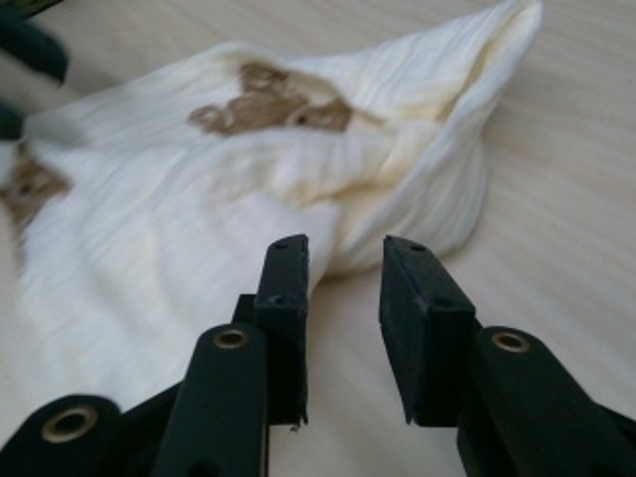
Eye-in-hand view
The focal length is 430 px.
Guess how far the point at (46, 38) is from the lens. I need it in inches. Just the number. 8.5
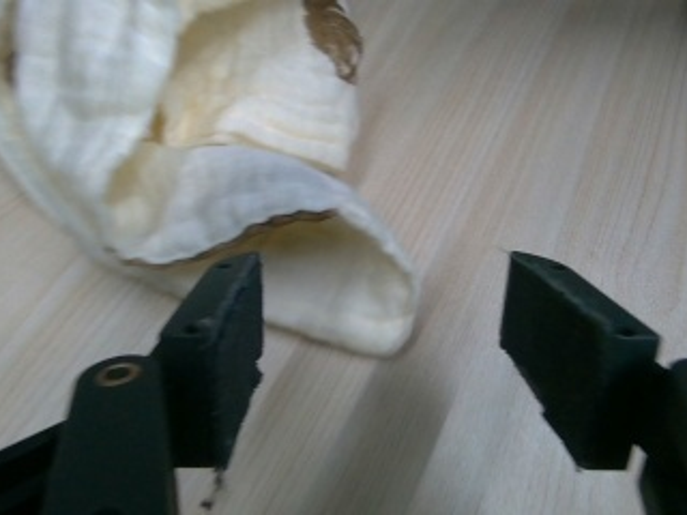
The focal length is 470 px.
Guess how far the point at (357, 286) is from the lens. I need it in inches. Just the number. 5.3
